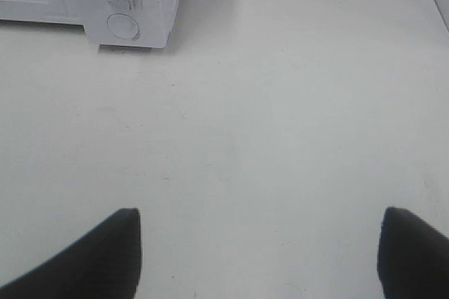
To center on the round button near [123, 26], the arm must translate left.
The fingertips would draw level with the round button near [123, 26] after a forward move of 395 mm.
